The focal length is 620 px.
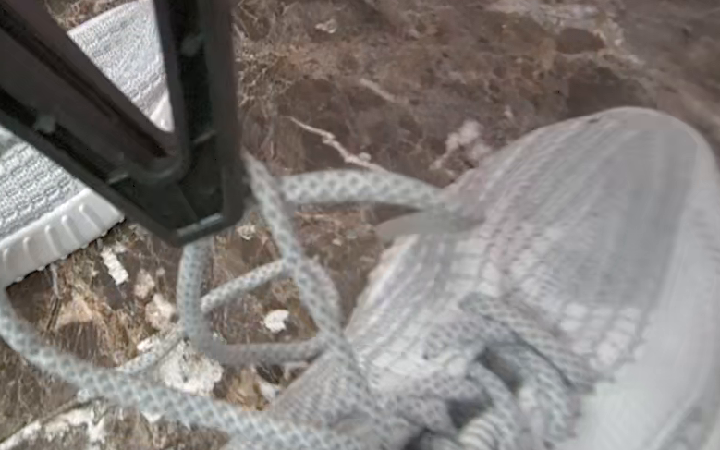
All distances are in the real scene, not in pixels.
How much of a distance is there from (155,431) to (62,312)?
59mm

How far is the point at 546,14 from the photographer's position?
1.018 feet

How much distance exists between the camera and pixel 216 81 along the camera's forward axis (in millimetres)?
89

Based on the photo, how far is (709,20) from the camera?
1.010 ft

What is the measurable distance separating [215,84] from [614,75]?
23.5 cm

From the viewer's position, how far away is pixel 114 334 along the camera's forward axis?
0.723ft

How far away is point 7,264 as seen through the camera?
20.9 cm

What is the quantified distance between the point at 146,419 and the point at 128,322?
3.5 cm

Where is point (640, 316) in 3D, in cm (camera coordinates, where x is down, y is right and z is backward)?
(1.9, 6.0, -17.7)

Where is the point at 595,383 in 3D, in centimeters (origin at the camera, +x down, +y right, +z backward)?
(3.2, 4.8, -16.6)

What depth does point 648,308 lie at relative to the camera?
0.179 m

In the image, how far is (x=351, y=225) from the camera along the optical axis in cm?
25.0

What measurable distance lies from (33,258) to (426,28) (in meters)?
0.200

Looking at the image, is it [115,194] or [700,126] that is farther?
[700,126]

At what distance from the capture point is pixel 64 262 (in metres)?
0.233

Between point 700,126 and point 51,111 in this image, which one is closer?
point 51,111

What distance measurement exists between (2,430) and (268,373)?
97 millimetres

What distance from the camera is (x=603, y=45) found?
0.986 ft

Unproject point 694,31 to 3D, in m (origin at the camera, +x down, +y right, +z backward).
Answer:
(-0.074, 0.125, -0.304)

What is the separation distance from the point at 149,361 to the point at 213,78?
5.98 inches
